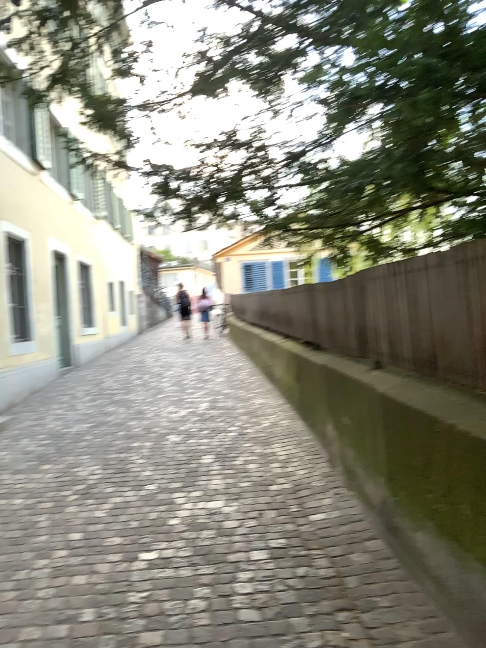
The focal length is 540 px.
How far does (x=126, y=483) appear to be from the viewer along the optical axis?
3951mm

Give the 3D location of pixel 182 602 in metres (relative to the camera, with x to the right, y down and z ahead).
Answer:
(-0.28, 1.28, 2.47)

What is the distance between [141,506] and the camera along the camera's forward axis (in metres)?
3.54

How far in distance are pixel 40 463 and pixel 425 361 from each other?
10.7ft

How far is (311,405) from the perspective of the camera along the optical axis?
4980 mm

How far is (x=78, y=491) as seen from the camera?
12.5ft

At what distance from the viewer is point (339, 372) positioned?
3.81 m

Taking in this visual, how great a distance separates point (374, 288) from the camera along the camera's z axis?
332 cm

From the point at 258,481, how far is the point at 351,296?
150cm

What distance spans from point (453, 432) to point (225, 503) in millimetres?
1872

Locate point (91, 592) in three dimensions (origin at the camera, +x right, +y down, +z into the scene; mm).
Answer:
(-727, 1286, 2576)

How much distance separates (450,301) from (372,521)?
1.50 m

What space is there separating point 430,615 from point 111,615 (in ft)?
4.54

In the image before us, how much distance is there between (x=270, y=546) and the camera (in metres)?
2.96

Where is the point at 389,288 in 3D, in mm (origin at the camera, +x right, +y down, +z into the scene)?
(824, -190, 3059)

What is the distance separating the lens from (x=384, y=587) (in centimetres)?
253

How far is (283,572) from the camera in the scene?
2.70m

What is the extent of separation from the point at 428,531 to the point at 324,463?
1850 mm
